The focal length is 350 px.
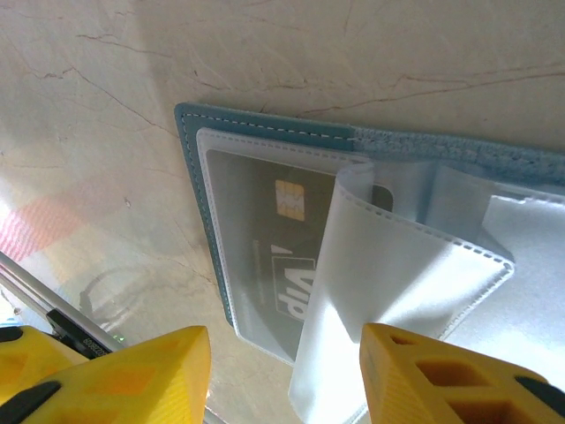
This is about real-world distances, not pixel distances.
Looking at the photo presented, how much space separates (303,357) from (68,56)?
142mm

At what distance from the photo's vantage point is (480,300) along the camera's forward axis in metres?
0.075

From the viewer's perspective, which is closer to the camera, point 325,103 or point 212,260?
point 325,103

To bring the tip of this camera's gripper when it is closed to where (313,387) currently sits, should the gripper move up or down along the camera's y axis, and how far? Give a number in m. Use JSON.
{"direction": "down", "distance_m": 0.023}

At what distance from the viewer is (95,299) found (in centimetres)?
27.7

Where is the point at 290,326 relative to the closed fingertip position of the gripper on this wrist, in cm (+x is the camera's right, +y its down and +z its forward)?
(0.3, 0.5, 3.0)

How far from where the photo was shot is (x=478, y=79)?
0.211 feet

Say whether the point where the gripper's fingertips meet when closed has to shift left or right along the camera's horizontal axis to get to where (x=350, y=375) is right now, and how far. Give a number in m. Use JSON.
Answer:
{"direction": "right", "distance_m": 0.021}

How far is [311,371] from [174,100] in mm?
99

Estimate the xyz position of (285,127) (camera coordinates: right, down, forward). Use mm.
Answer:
(2, -21, 86)

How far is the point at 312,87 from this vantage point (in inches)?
3.30

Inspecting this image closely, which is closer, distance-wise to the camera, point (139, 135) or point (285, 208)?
point (285, 208)

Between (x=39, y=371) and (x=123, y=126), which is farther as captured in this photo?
(x=123, y=126)

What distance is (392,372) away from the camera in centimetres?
6.8

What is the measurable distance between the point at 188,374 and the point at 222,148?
0.059 m

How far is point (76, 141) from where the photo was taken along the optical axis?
6.49 inches

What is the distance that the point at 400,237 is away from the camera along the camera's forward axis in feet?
0.247

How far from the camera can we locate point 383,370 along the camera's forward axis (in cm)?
7.3

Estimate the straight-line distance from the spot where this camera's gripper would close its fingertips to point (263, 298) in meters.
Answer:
0.032

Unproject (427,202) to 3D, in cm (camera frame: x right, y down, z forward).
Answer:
(3.2, -0.2, 7.5)

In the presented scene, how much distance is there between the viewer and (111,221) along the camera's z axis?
186mm

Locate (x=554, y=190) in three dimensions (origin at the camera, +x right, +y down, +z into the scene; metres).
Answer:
(0.050, -0.004, 0.062)

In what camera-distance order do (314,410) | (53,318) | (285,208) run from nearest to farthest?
(285,208)
(314,410)
(53,318)

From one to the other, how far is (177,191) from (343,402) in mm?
97

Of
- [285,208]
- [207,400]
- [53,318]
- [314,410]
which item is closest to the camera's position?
[285,208]

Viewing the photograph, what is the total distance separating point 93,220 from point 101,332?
0.563ft

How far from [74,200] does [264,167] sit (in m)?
0.159
